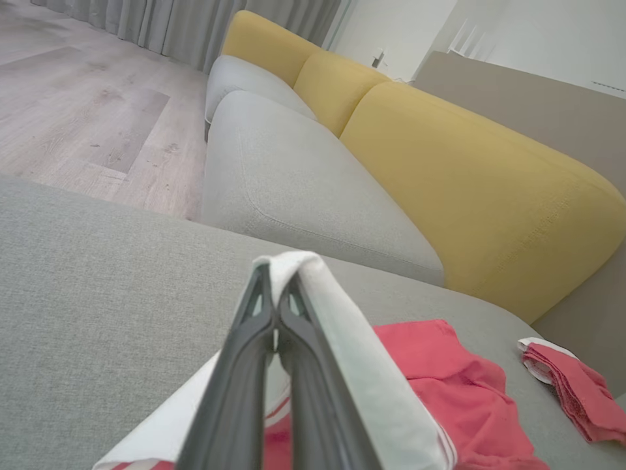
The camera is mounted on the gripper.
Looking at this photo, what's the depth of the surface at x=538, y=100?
1152 millimetres.
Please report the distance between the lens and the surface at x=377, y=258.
Around 694 millimetres.
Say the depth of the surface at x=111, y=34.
Approximately 2744 millimetres.
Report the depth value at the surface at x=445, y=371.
Approximately 339 millimetres.
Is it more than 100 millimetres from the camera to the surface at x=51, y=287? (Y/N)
Y
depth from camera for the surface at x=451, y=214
It's 921 millimetres away.
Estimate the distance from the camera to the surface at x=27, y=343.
180 millimetres.
